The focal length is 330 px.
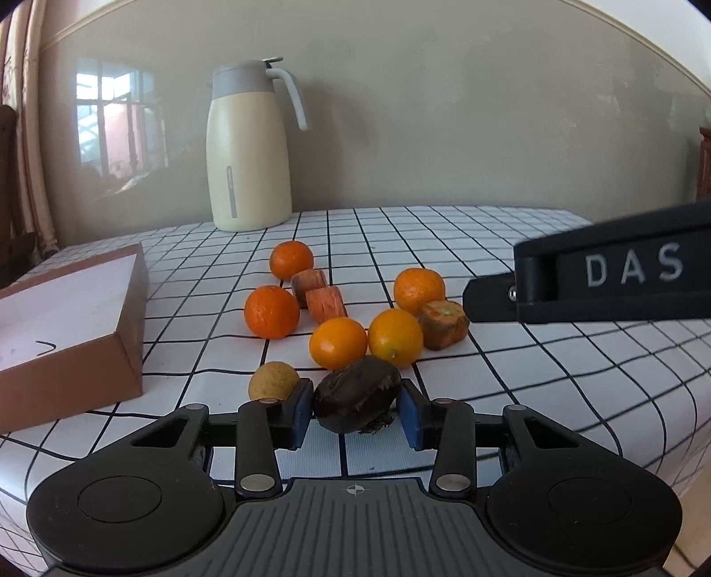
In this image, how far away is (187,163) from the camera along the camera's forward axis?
1.827ft

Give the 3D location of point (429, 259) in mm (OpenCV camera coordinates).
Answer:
(81, -32, 359)

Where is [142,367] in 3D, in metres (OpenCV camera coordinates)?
(-0.149, 0.053, 0.193)

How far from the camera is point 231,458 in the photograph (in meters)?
0.133

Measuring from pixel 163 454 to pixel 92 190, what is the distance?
2.512 ft

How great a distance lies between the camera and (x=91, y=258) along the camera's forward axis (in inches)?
11.21

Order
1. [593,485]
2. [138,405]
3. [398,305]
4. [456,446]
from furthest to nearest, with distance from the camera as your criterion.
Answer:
1. [398,305]
2. [138,405]
3. [456,446]
4. [593,485]

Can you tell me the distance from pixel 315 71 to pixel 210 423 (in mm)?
611

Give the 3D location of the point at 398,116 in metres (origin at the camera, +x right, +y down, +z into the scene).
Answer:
(0.078, -0.321, 0.559)

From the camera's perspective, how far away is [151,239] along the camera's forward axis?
50.4 centimetres

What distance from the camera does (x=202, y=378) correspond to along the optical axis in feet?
0.618

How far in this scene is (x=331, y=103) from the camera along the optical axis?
0.541m

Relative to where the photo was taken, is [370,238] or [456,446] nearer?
[456,446]

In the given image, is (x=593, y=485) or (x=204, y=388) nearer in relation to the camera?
(x=593, y=485)

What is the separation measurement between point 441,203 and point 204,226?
0.453 m

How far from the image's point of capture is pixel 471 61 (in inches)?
20.29

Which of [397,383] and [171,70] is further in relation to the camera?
[171,70]

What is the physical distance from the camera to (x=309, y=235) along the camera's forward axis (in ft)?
1.485

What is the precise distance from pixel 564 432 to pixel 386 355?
118mm

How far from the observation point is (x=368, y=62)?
51.2 centimetres

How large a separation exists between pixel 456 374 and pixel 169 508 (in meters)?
0.171

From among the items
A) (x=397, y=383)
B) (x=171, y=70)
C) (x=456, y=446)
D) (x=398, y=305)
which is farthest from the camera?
(x=171, y=70)

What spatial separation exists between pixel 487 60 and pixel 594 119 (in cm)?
30.7
